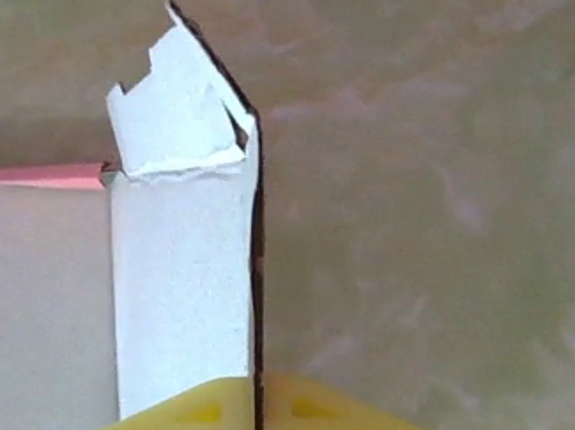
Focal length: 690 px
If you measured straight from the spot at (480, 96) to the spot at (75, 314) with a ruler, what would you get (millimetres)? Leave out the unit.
168
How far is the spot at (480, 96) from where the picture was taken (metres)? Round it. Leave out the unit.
0.26
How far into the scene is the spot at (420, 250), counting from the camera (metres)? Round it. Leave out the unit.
0.26
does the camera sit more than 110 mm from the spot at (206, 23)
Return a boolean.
True
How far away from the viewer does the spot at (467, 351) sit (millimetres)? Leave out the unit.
262
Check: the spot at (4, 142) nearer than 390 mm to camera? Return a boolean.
True
